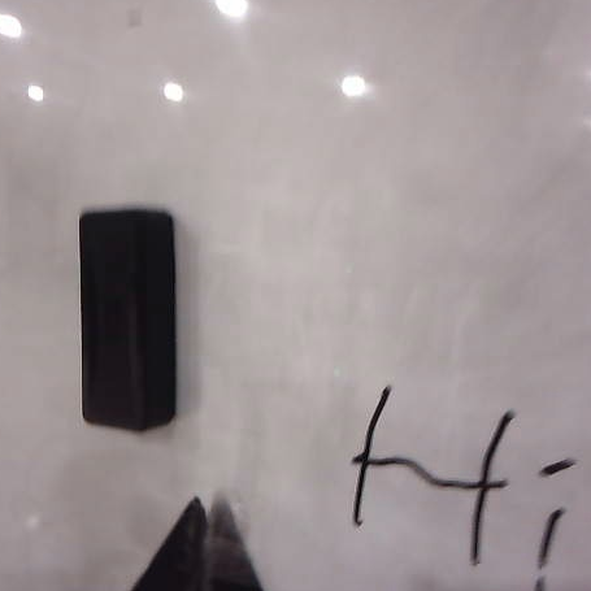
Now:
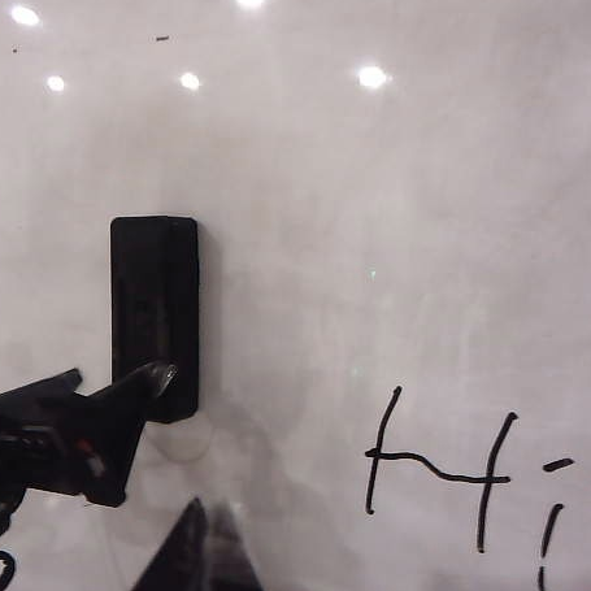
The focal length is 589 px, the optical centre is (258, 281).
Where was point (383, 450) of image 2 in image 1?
[372, 455]
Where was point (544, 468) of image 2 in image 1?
[543, 471]
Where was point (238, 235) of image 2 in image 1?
[216, 231]
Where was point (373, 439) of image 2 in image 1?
[361, 444]
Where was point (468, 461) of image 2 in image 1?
[462, 465]
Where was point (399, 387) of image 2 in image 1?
[388, 388]
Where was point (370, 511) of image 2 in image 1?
[358, 521]
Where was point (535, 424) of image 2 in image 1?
[532, 425]
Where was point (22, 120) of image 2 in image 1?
out of view
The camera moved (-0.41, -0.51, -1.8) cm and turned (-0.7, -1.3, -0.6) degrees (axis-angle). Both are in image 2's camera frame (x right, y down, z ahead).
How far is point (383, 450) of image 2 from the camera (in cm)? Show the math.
In image 1: (372, 455)
Lens distortion: small
With the camera's turn undone = (372, 455) rotated by (0.7, 1.3, 0.6) degrees = (384, 449)
Shift in x = 384 - 383 = 1 px, too small to triangulate
Depth by eye: about 31.0 cm
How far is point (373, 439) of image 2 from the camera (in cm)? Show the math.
In image 1: (361, 444)
Lens distortion: small
With the camera's turn undone = (361, 444) rotated by (0.7, 1.3, 0.6) degrees = (373, 438)
Shift in y = 438 - 439 = -1 px, too small to triangulate
Depth by eye: about 31.3 cm
